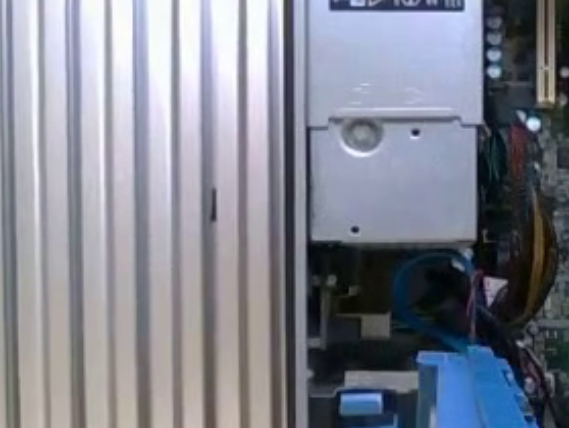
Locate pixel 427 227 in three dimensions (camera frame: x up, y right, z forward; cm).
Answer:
(-0.5, 5.4, 30.0)

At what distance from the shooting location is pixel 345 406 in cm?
30.6

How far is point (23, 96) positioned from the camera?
19.81 inches

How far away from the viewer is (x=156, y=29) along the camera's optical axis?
1.633ft

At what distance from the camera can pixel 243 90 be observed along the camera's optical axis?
488 mm

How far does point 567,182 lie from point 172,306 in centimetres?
23.7

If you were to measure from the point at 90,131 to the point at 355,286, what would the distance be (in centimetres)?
21.0

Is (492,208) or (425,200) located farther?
(492,208)

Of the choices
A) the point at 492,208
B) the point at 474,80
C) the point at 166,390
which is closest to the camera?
the point at 474,80

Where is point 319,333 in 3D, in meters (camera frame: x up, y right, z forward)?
(-0.048, 0.014, 0.326)

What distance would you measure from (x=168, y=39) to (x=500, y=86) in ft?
0.638

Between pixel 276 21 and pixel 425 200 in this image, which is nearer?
pixel 425 200

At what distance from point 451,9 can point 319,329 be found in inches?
5.26

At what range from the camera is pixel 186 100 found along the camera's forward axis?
1.617ft

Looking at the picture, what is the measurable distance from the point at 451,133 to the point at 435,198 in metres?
0.025

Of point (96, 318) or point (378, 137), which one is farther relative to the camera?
point (96, 318)

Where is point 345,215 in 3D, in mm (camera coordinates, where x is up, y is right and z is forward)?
(-1, 23, 305)

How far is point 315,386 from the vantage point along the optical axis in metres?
0.326

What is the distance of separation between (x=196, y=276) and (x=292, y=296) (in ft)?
0.607

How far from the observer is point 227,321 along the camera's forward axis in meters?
0.479

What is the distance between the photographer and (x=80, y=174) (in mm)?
499

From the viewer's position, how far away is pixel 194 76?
1.618ft

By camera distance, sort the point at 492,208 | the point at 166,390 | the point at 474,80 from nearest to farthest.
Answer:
the point at 474,80 → the point at 492,208 → the point at 166,390
